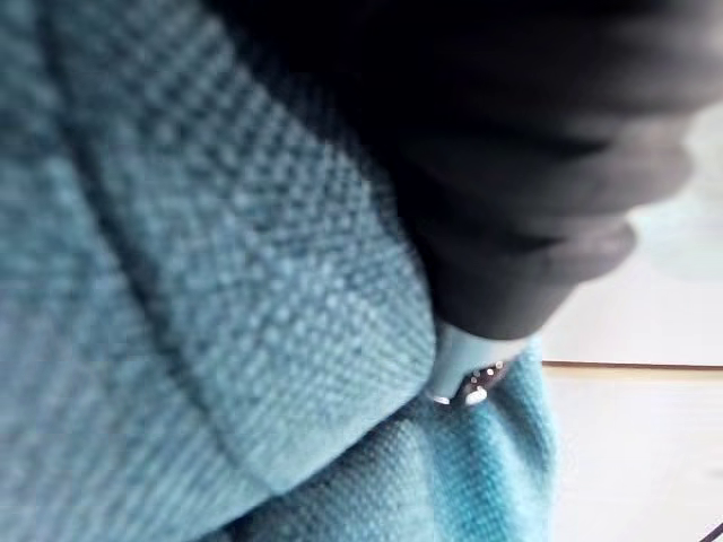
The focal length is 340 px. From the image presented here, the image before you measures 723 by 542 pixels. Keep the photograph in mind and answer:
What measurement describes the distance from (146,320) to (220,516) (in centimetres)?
4.4

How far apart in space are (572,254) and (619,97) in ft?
0.116

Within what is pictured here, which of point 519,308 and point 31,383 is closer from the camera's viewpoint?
point 31,383

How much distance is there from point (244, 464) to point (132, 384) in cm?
2.6

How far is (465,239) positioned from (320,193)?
0.029 metres

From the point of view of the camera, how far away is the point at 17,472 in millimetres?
47

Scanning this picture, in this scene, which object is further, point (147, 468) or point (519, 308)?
point (519, 308)

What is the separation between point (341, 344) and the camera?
7.1 cm

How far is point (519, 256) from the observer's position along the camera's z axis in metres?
0.067

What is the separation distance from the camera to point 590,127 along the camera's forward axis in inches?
1.66

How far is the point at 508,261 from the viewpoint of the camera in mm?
68

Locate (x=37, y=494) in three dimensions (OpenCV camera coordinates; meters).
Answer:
(-0.049, 0.032, 0.050)

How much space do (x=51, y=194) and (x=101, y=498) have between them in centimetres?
4.9

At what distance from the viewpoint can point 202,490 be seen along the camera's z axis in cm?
6.3

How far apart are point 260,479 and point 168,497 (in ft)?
0.054

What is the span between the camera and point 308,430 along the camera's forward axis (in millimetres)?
72

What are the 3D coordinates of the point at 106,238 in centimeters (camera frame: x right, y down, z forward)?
(-4.1, -0.7, 5.4)

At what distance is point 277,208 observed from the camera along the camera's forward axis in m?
0.062

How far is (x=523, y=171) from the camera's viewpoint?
0.047m

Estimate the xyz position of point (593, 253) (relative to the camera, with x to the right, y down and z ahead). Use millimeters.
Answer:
(47, -6, 71)

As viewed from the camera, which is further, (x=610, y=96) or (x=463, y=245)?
(x=463, y=245)
